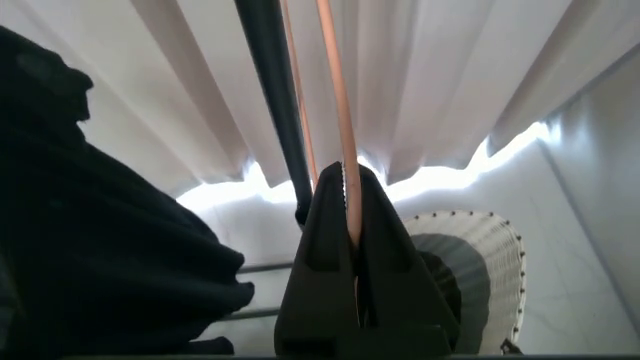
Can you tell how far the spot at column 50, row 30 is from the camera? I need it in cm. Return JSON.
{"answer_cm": 60.0}
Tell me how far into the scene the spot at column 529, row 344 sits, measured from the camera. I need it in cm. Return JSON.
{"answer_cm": 102.3}
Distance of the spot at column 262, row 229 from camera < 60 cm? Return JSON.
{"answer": false}
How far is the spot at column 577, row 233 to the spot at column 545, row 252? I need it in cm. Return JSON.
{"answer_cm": 15.1}
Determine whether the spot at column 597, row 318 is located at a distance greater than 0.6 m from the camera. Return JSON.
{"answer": true}
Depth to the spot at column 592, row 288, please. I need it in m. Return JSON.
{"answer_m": 1.087}
